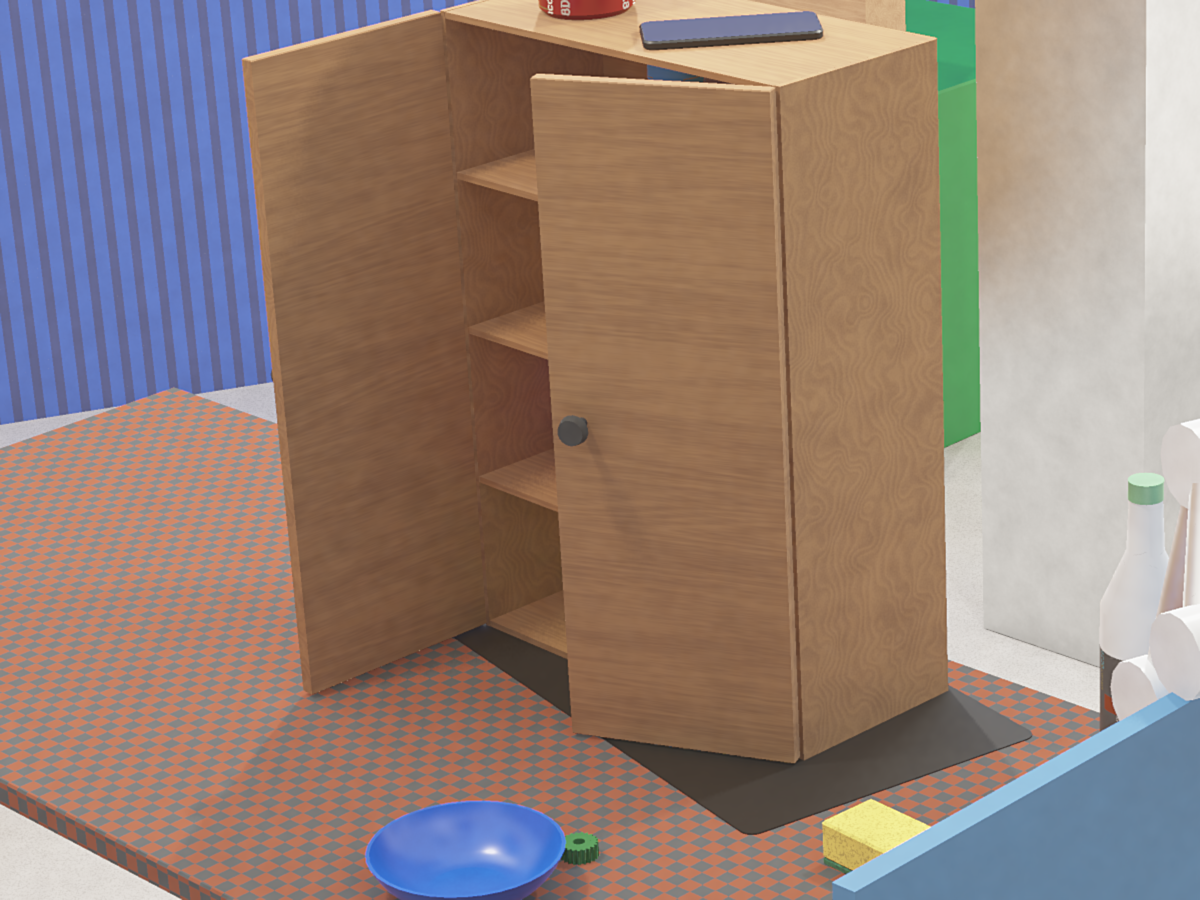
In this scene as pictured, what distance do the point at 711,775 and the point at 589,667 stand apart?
6.05 inches

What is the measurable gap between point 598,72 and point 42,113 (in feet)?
10.300

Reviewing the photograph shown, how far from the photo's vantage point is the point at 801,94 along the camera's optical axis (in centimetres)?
272.0

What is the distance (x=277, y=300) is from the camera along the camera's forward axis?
296.4 centimetres

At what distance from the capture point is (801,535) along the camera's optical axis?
2853mm

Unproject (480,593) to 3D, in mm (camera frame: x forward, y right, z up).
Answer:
(3222, -118, -142)

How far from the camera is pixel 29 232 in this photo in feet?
20.260

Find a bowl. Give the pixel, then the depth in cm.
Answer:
[466, 852], 278.6 cm

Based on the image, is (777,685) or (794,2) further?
(794,2)

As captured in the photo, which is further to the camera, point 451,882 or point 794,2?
point 794,2

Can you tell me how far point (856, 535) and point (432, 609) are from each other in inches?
19.26

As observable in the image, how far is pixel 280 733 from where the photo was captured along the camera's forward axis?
3.041 metres

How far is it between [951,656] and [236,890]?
2.474 m

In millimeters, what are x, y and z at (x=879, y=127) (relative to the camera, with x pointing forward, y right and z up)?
(2795, 240, 277)

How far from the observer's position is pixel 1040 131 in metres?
4.781

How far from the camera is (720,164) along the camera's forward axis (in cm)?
273.2

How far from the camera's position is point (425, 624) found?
10.441 ft

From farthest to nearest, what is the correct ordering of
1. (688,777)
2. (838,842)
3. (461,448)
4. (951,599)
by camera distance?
1. (951,599)
2. (461,448)
3. (688,777)
4. (838,842)
